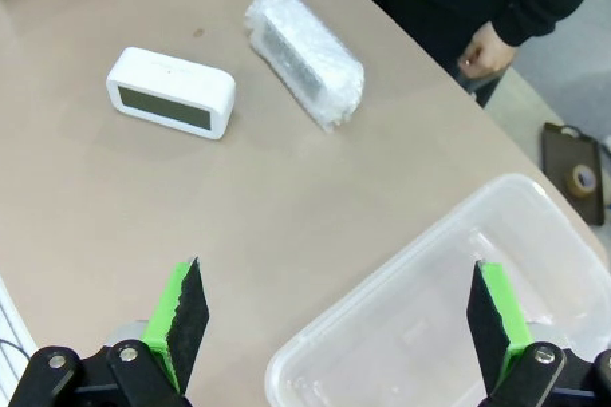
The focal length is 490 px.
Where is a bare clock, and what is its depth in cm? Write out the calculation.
Location: (172, 93)
Opposite edges: (107, 74), (233, 109)
Apparent size = sqrt((233 - 107)^2 + (109 - 74)^2) = 131 px
Physical size ≈ 14.1 cm
Distance = focal length * physical size / apparent size = 490 * 14.1 / 131 = 52.7 cm
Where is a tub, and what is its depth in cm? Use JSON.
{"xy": [444, 339], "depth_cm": 47.2}
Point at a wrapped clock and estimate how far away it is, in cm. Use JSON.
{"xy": [303, 56], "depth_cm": 52.9}
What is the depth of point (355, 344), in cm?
46.0
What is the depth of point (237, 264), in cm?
48.3
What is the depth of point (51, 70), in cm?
55.9
